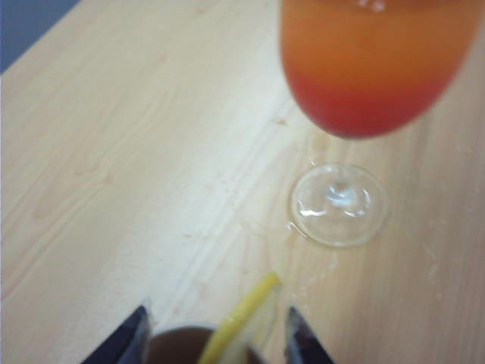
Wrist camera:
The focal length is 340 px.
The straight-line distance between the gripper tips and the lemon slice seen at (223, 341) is 3 centimetres.
